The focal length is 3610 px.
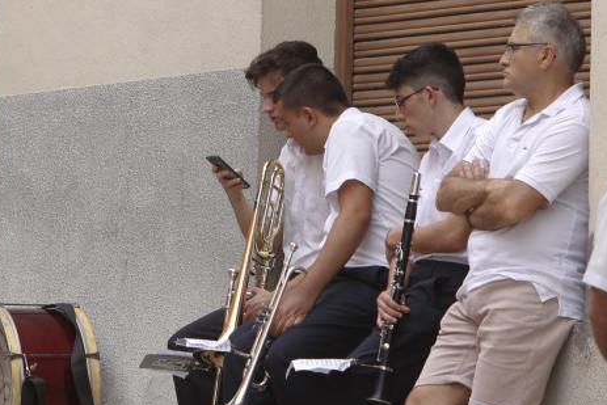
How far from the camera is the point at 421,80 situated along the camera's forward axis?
41.3 feet

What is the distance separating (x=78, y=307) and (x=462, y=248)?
3.80 meters

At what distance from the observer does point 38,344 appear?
1493 cm

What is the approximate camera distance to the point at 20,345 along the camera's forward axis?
14.7m

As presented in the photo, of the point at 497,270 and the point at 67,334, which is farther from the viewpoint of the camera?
the point at 67,334

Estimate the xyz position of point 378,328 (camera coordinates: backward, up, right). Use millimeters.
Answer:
(-12123, -421, 250)

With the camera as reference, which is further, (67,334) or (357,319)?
(67,334)

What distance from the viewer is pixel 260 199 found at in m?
13.4

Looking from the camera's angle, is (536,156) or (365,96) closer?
(536,156)

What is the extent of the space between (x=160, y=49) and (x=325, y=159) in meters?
2.48

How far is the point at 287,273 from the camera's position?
13.1 m

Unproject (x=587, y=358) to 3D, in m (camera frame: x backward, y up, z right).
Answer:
(-11.52, -0.49, 0.90)

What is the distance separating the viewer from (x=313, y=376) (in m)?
12.3

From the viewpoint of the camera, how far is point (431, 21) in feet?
46.8

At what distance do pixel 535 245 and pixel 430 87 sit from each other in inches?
47.8

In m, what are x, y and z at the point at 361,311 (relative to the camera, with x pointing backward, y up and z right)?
(-12.69, -0.38, 0.20)

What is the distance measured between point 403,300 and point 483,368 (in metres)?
0.65

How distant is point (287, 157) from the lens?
13.7 meters

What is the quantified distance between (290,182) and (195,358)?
2.57ft

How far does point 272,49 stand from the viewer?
13.7 m

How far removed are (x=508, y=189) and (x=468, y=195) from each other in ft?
0.42
